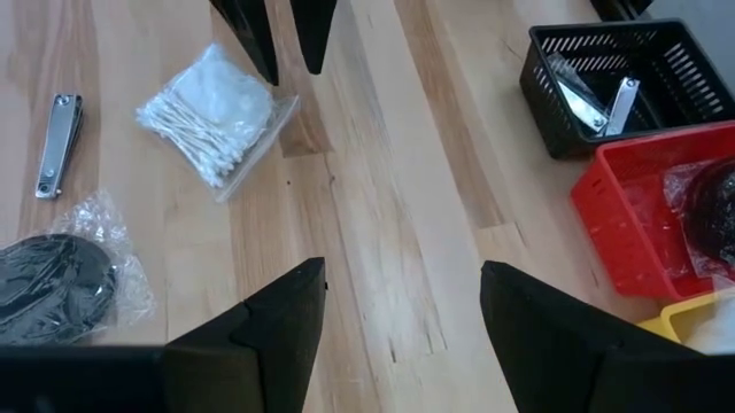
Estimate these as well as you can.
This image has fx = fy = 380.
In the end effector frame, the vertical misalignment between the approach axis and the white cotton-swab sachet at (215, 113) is 2.5 cm up.
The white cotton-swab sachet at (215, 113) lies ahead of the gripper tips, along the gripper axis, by 18.9 cm.
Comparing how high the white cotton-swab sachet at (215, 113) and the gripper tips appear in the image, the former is higher.
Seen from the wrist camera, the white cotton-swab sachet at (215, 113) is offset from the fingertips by 12.5 cm left.
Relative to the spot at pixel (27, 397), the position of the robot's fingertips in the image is higher.
